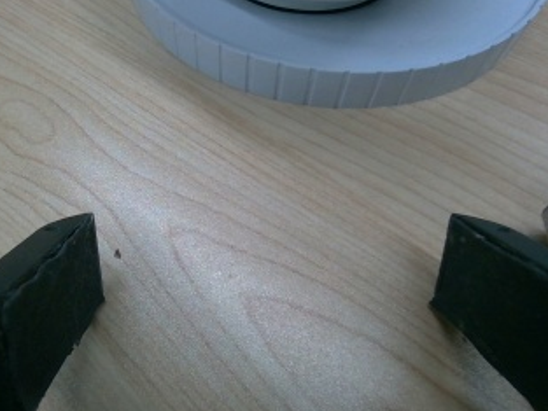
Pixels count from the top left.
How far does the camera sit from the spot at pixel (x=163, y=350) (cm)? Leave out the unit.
8.9
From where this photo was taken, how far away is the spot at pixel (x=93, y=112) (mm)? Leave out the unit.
121
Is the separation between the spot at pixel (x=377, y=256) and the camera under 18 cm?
Yes.
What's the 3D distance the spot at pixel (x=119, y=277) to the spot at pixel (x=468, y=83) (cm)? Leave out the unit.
13.0
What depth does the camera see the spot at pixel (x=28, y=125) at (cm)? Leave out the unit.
11.7
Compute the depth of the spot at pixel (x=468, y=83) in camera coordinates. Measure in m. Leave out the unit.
0.138
